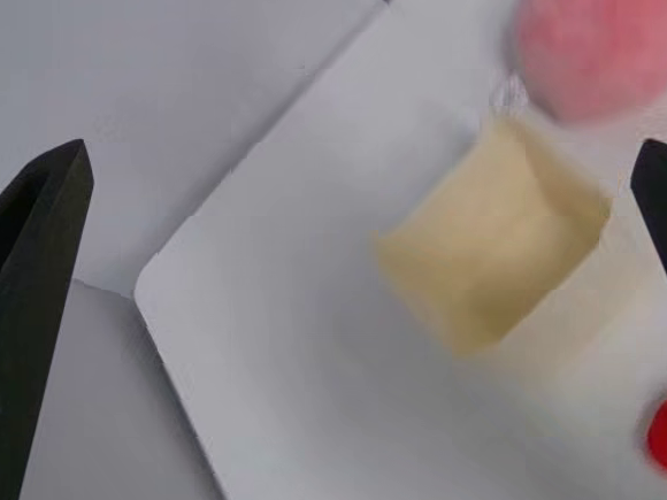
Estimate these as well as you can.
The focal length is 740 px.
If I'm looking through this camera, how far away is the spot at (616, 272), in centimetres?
It's 42.5 centimetres away.
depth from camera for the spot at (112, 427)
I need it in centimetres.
Approximately 59.4 centimetres.
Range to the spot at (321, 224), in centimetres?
63.9 centimetres, roughly.
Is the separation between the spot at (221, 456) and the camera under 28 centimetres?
Nope
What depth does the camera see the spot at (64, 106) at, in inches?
Depth: 23.5 inches.
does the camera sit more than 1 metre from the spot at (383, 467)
Nope
